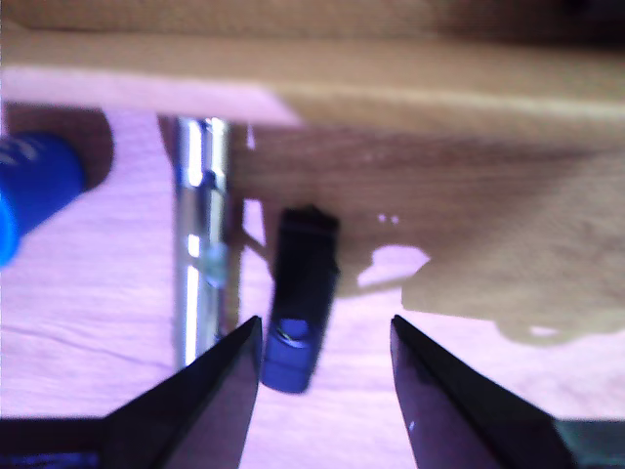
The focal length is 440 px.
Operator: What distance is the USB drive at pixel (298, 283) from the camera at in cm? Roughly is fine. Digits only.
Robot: 14
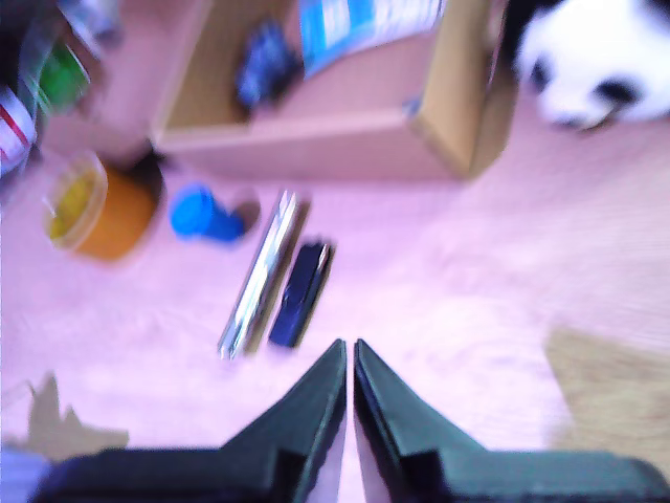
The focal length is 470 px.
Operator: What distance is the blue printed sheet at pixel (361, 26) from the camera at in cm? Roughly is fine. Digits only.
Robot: 35
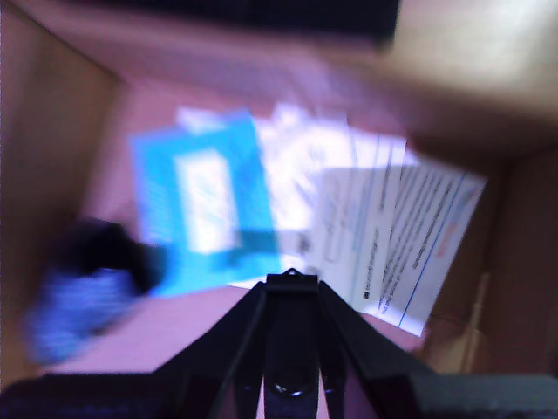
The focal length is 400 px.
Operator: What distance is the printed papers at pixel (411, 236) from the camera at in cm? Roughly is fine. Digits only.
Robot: 19
